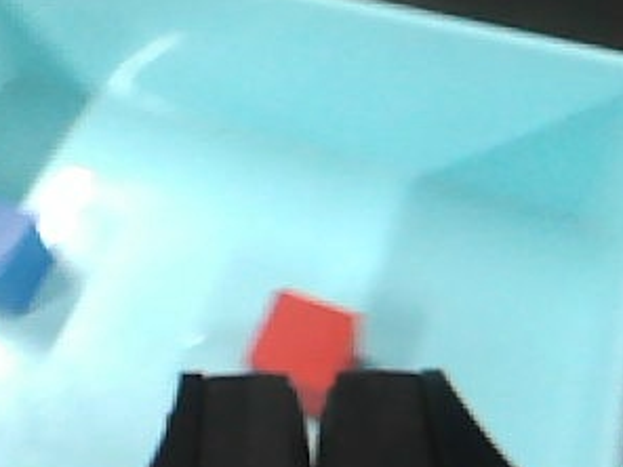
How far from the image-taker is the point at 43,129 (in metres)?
0.512

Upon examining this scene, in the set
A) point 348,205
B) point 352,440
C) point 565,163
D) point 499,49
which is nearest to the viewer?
point 352,440

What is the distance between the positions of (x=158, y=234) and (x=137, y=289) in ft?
0.097

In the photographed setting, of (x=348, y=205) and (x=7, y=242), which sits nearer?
(x=7, y=242)

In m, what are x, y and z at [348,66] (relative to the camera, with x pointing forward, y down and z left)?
(0.440, -0.071, -0.016)

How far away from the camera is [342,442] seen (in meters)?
0.102

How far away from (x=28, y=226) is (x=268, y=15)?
13.5 cm

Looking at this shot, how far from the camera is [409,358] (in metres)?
0.438

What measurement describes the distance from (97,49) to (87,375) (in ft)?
0.505

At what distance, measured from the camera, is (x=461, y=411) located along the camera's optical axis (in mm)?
108

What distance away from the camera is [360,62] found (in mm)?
435

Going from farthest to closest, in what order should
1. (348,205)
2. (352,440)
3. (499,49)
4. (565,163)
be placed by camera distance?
(348,205) > (565,163) > (499,49) > (352,440)

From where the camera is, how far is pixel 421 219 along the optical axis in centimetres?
47.7

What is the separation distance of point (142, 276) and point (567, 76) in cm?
20.2

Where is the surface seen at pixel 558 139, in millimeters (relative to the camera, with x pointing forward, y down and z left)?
(435, -39, -103)

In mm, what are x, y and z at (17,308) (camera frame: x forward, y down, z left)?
(448, 32, 125)

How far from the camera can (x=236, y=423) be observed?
10.5cm

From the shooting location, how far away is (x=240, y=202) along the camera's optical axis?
485 mm

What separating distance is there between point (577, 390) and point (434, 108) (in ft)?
0.425

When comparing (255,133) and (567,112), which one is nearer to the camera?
(567,112)

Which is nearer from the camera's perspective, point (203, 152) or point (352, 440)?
point (352, 440)

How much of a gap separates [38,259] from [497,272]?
0.658 feet

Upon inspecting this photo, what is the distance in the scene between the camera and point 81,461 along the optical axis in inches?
16.47
